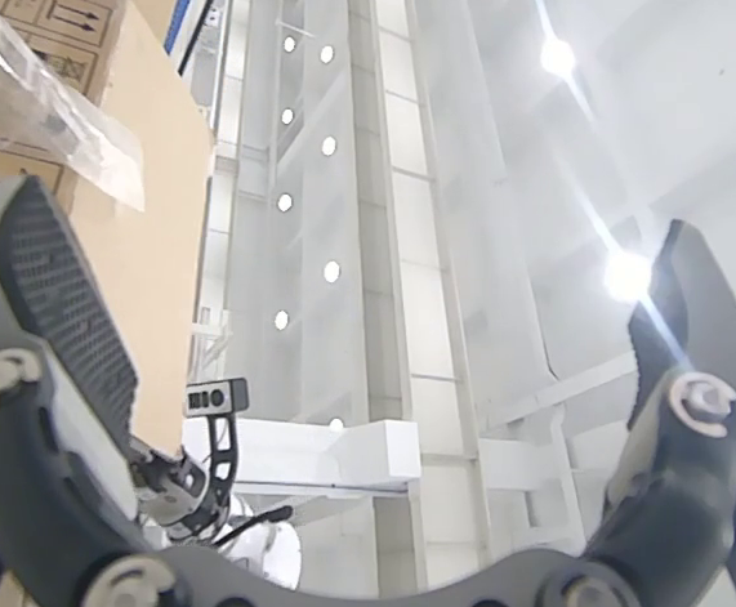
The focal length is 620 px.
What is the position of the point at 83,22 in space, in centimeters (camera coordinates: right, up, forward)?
(-14.8, 14.4, 29.5)

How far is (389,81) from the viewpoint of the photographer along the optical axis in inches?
342.81

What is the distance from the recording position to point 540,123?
7163mm

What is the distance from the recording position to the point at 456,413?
310.36 inches

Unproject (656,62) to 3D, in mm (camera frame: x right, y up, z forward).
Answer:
(2877, 2372, 5812)

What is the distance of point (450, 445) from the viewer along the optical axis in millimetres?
7706

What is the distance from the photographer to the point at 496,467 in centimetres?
716.2

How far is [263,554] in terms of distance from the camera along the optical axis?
677mm

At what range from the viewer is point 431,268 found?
8.295m

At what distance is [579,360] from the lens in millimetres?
6613

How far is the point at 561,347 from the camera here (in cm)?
681.1

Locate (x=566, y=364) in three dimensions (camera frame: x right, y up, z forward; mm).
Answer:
(2103, -627, 6739)

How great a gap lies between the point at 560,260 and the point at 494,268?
1027 millimetres

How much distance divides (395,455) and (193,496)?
21.859 ft

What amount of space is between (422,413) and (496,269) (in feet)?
6.395
